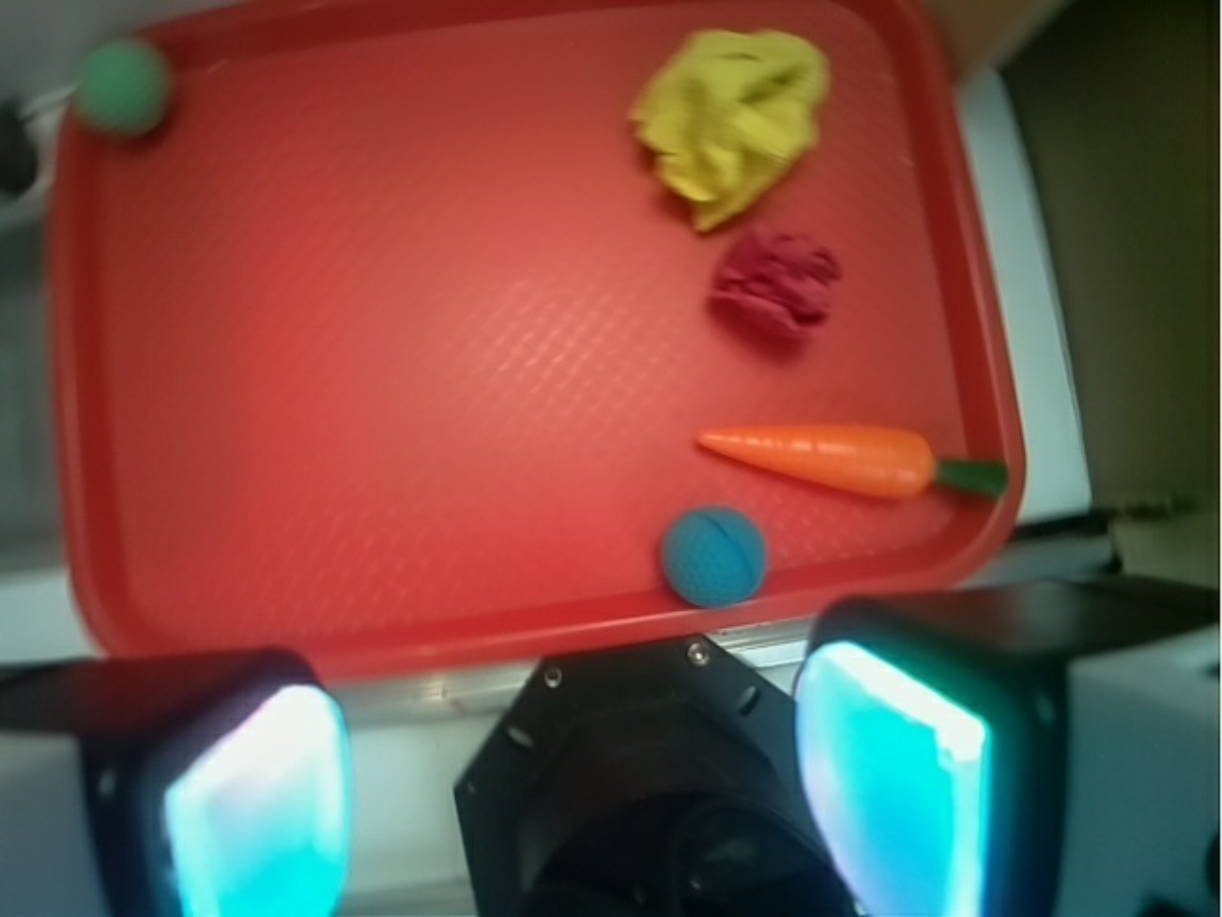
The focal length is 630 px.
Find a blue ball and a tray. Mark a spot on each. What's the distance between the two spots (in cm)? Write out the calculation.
Blue ball: at (715, 553), depth ≈ 23.2 cm
Tray: at (396, 362), depth ≈ 26.5 cm
Gap across the image ≈ 14.8 cm
Depth gap = 26.5 - 23.2 = 3.3 cm
Distance = √(gap across the image² + depth gap²) = √(14.8² + 3.3²) = 15.2 cm
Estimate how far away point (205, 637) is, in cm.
25.8
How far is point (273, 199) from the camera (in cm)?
26.7
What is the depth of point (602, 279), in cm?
27.0
